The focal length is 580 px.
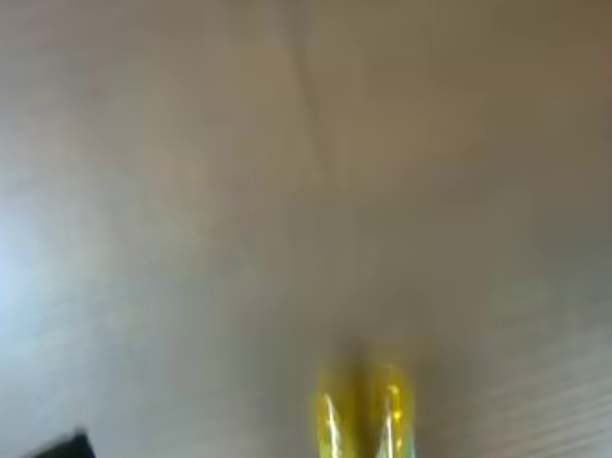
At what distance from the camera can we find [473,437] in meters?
0.283

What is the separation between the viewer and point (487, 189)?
287mm

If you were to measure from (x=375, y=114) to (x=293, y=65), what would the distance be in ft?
0.159

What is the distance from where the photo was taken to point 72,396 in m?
0.304

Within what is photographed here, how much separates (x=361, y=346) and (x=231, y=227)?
89 millimetres

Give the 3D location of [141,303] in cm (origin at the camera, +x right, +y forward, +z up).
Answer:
(-8.2, 30.2, -3.8)

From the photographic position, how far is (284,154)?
0.298m

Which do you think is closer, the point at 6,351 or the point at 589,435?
the point at 589,435

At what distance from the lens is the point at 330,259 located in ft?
0.962

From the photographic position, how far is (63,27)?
310 millimetres

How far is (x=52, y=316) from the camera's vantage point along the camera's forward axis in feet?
1.004

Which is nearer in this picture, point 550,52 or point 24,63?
point 550,52

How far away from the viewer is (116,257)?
304mm

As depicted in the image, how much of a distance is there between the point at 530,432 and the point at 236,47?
0.810ft

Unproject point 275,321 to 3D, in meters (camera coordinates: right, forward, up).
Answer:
(-0.014, 0.295, -0.047)

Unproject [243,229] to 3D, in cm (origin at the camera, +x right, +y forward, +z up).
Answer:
(-3.0, 29.8, 0.0)

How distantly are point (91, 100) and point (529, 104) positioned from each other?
8.72 inches

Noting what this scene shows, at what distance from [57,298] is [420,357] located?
18.6cm

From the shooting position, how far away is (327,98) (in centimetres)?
29.6

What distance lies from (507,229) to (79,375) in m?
0.230
